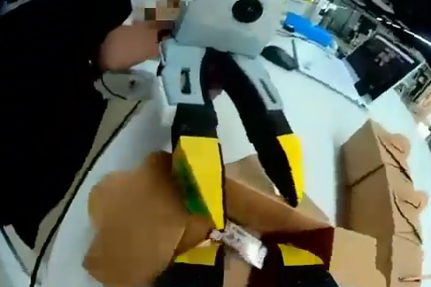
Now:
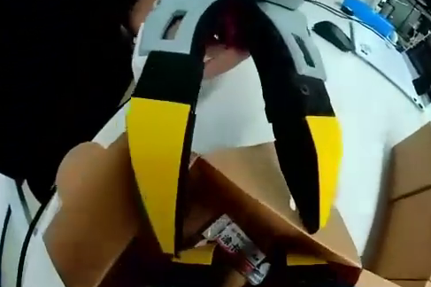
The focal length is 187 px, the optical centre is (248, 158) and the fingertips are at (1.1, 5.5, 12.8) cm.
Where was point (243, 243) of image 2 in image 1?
[243, 236]
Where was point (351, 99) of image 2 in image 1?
[302, 111]
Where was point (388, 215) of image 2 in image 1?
[349, 197]
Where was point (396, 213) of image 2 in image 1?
[355, 194]
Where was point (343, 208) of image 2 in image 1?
[310, 197]
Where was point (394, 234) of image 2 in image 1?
[357, 209]
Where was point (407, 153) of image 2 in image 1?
[354, 148]
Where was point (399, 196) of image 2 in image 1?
[354, 182]
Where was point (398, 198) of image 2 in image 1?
[354, 184]
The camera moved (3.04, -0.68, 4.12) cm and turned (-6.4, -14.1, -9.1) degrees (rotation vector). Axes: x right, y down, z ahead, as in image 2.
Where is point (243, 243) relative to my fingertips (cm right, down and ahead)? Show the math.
Match in image 1: (243, 236)
Lens distortion: small
Corrected for the turn = (243, 236) rotated by (6.4, 14.1, 9.1) degrees = (278, 215)
Disparity in x = 278 - 243 = 35 px
Pixels from centre = 278 - 248 = 30 px
Depth = (focal length * move right - pixels from centre * move ahead) / disparity = (187 * 3.04 - 30 * 4.12) / 35 = (568.48 - 123.6) / 35 = 444.88 / 35 = 12.7 cm
Right of the camera ~ -0.3 cm
Down from the camera ~ 6.3 cm
Offset = (right, down, depth) - fingertips = (-0.3, 6.3, 12.7) - (1.1, 5.5, 12.8) = (-1.4, 0.8, -0.1) cm
Between the fingers? yes
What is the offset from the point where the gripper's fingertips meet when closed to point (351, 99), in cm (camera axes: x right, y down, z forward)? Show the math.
Match in image 1: (302, 111)
Lens distortion: too large to triangulate
Depth ~ 24.1 cm
Right of the camera ~ 15.5 cm
Down from the camera ~ -8.8 cm
Offset = (right, down, depth) - fingertips = (15.5, -8.8, 24.1) - (1.1, 5.5, 12.8) = (14.4, -14.3, 11.3) cm
Between the fingers? no
